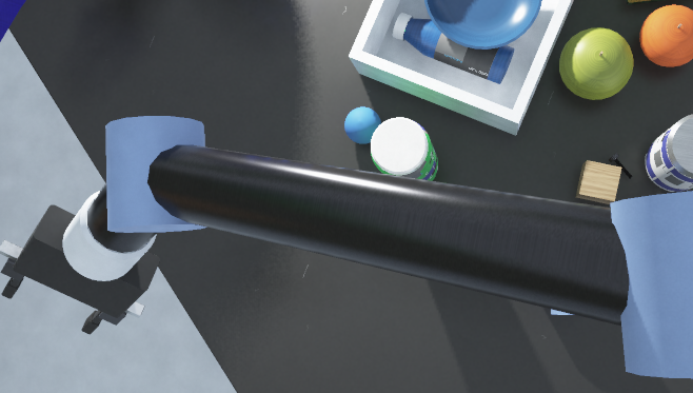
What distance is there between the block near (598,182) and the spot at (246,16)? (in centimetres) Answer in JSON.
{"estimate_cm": 46.5}
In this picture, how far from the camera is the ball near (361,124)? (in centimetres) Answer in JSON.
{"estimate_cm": 90.7}
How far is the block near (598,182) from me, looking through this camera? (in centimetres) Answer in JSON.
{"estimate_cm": 86.0}
